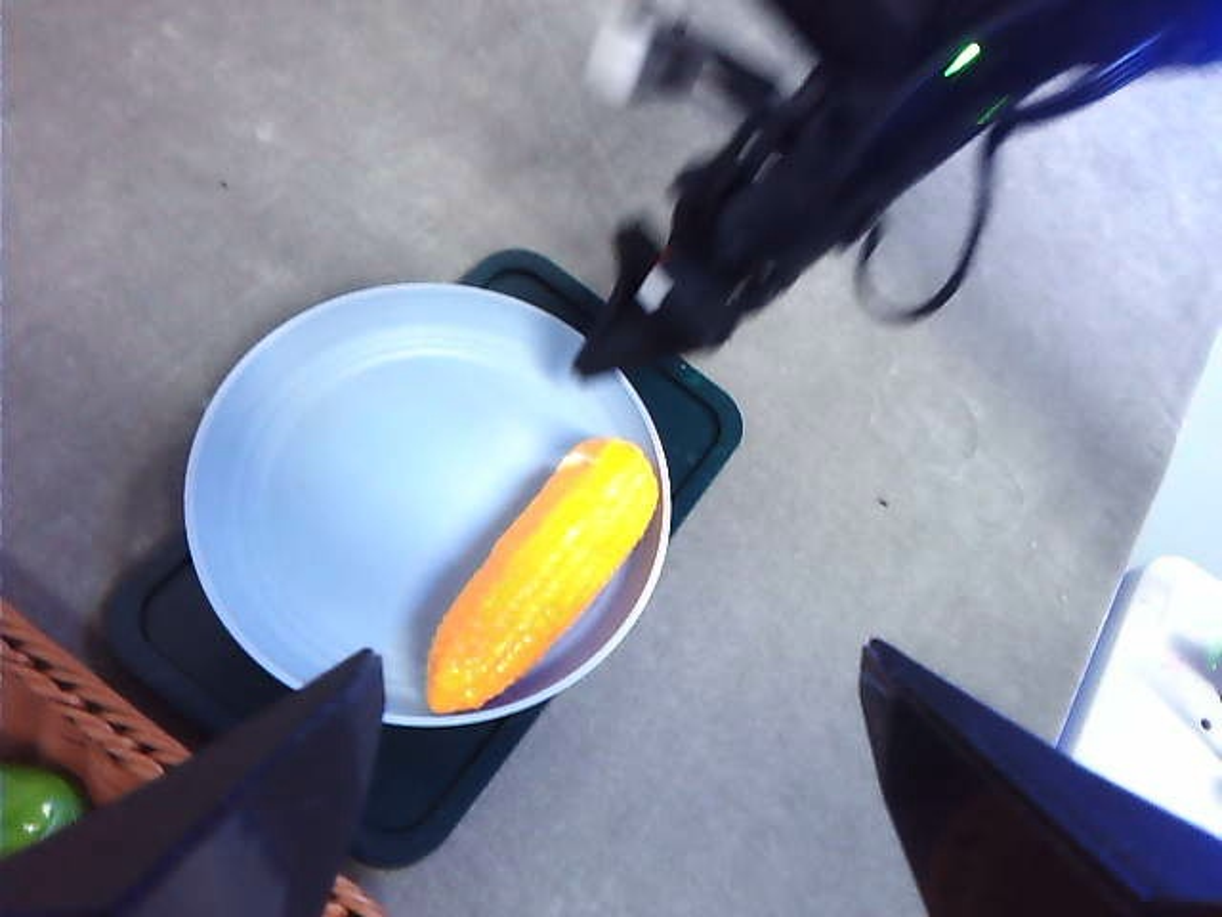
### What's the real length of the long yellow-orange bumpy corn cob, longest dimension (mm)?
Around 137 mm, longest side.

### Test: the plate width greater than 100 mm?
Yes.

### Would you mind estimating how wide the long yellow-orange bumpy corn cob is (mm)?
Around 45 mm across.

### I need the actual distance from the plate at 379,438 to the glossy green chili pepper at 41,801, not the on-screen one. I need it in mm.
roughly 189 mm

